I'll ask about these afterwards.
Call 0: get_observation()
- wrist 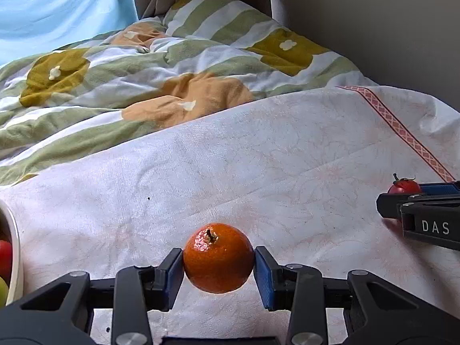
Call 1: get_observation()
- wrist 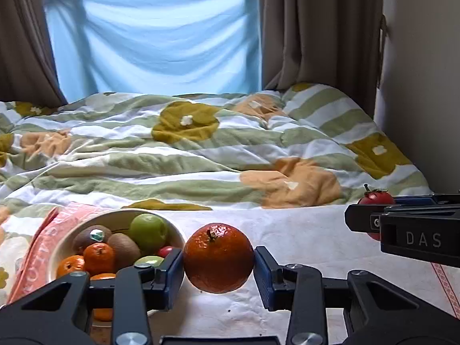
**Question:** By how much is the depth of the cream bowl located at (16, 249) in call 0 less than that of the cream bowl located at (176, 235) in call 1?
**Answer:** 230 mm

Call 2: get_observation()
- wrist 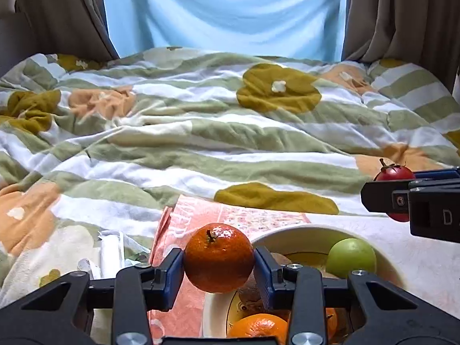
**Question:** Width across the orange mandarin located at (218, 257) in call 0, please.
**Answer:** 34 mm

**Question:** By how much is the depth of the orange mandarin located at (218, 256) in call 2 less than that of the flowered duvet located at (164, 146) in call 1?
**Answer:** 855 mm

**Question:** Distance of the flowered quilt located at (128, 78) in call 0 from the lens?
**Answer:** 684 mm

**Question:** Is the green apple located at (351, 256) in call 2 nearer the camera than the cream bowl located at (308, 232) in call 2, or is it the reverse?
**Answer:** The green apple

